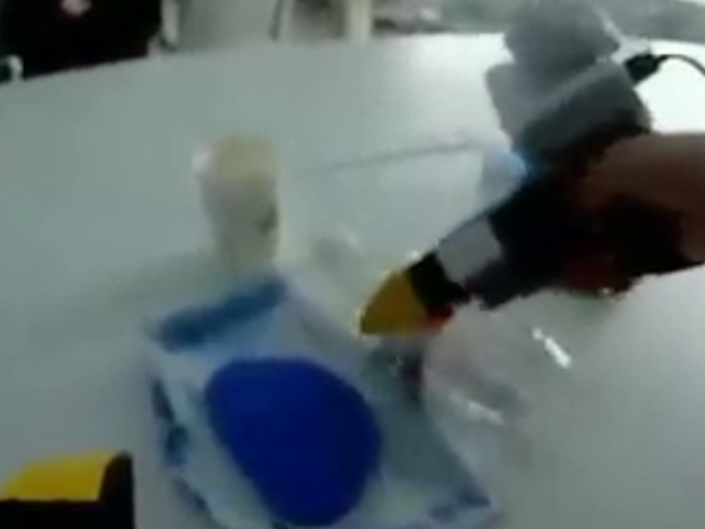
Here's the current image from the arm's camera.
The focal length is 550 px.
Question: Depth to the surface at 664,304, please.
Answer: Approximately 0.370 meters.

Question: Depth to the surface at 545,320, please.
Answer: Approximately 0.359 meters.

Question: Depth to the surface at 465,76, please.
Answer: Approximately 0.886 meters.

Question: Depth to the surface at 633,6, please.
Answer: Approximately 1.466 meters.

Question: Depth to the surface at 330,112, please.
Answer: Approximately 0.693 meters.

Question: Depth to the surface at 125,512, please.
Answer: Approximately 0.092 meters.

